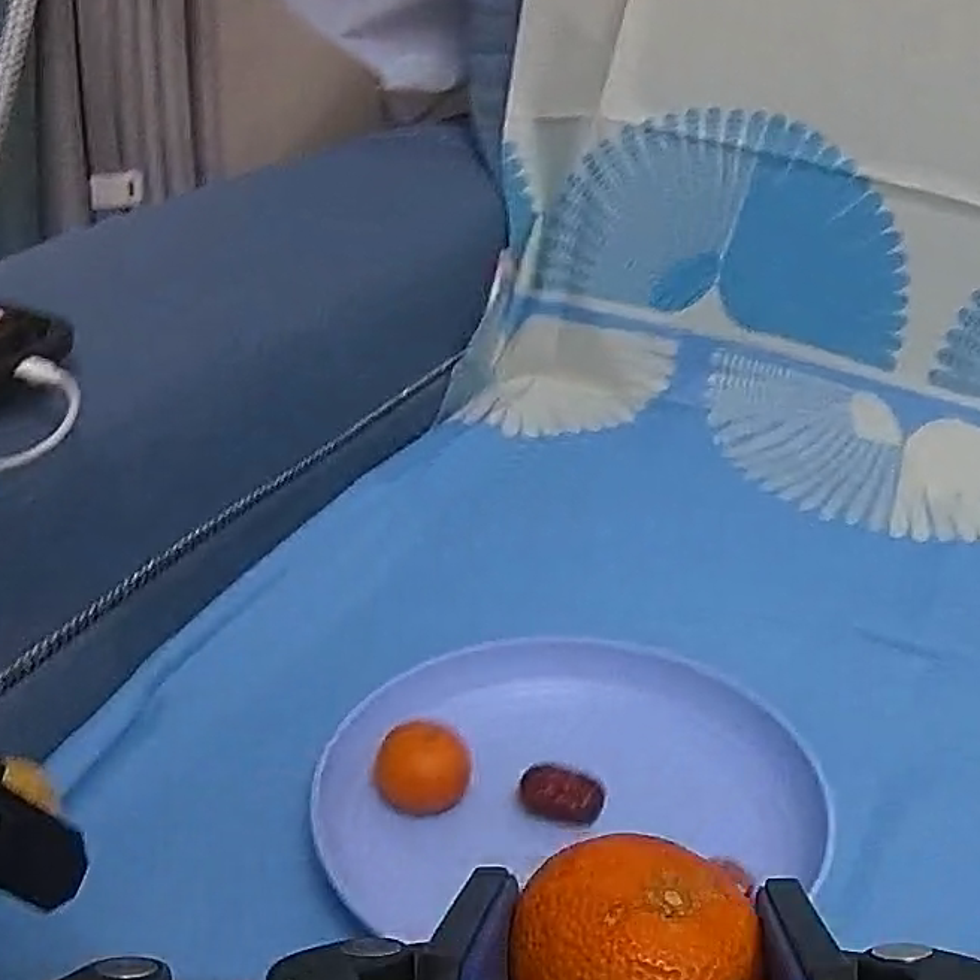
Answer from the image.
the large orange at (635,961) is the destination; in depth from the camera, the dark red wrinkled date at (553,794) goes closer
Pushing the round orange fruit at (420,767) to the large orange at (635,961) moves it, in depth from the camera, closer
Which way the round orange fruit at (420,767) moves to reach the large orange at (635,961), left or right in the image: right.
